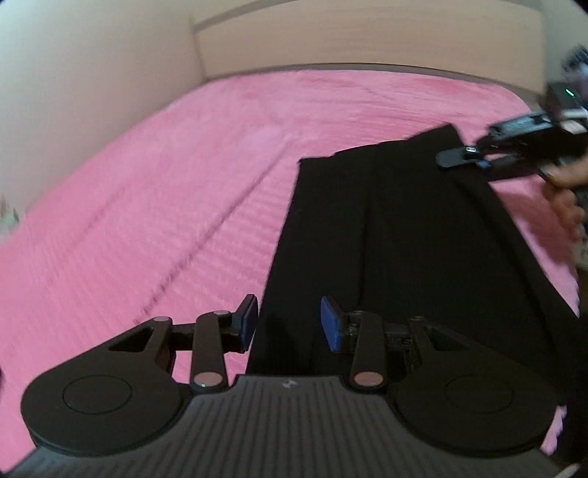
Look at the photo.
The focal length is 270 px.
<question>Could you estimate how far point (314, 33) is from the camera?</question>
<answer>roughly 80.9 centimetres</answer>
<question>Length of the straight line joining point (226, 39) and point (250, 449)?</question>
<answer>roughly 141.4 centimetres</answer>
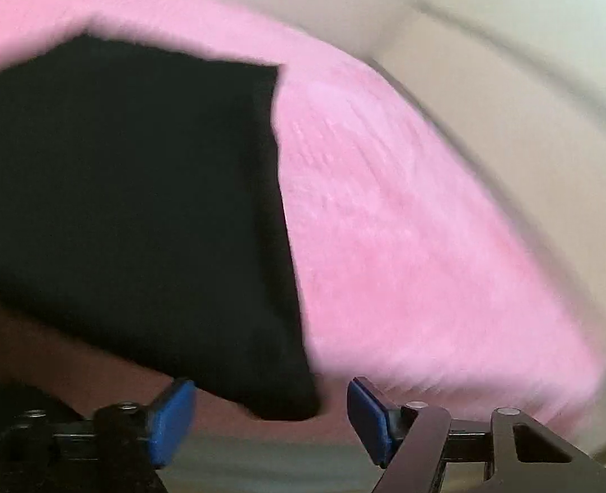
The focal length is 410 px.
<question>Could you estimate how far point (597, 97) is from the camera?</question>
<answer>roughly 69.4 centimetres</answer>
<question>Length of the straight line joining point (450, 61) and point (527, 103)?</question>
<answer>roughly 39.0 centimetres</answer>
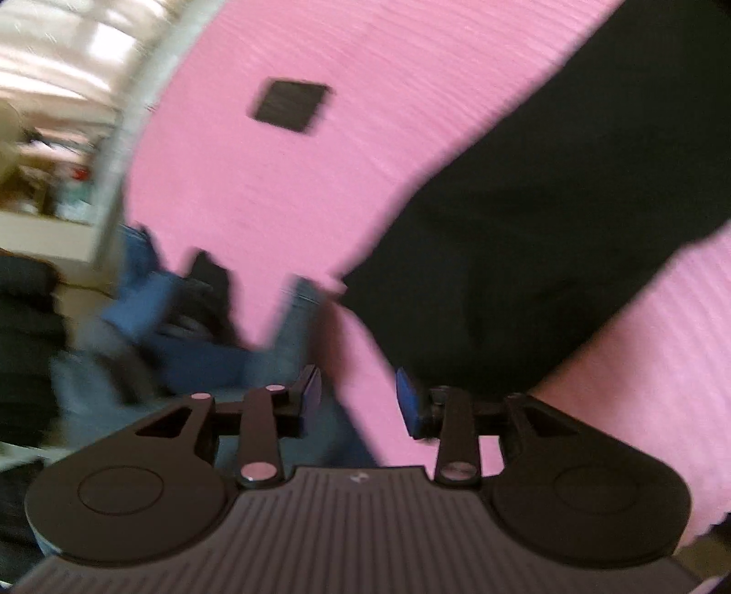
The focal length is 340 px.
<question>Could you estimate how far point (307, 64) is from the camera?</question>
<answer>roughly 41.3 centimetres</answer>
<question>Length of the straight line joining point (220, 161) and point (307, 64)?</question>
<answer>roughly 22.1 centimetres</answer>
